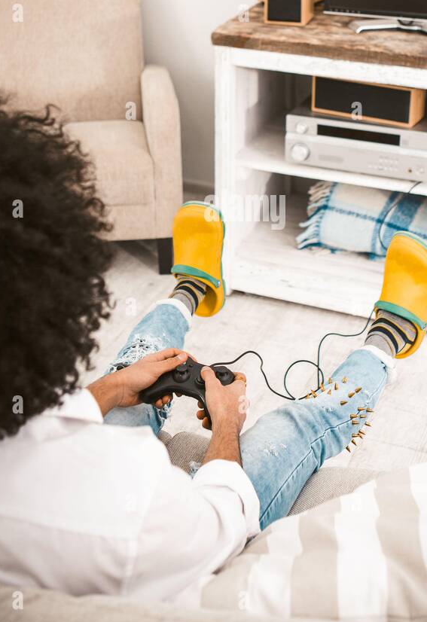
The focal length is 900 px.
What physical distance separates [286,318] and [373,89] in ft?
2.28

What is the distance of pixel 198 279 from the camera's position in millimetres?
2048

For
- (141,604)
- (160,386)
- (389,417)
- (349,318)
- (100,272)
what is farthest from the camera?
(349,318)

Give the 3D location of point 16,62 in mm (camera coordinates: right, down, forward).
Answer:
(-652, -824, 2954)

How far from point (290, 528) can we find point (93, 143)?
1844 mm

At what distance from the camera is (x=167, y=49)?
3.18 m

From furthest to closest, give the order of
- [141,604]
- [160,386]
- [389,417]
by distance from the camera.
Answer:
[389,417]
[160,386]
[141,604]

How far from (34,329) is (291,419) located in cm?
68

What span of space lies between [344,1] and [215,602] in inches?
74.8

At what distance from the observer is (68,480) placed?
936 mm

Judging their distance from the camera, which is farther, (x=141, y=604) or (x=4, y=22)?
(x=4, y=22)

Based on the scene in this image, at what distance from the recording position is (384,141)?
2.46 metres

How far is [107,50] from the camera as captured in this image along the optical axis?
2.96 m

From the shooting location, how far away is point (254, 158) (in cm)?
261

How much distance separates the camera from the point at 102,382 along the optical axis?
4.94 feet

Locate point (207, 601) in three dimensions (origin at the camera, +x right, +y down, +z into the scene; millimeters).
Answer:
(-6, 316, 1009)

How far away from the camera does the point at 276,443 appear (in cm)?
141

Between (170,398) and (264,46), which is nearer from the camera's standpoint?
(170,398)

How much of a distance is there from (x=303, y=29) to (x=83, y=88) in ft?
2.93

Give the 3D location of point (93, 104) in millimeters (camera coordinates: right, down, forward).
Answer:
(-407, -697, 3008)

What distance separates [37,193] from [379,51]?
5.03 feet

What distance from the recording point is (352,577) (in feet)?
3.24
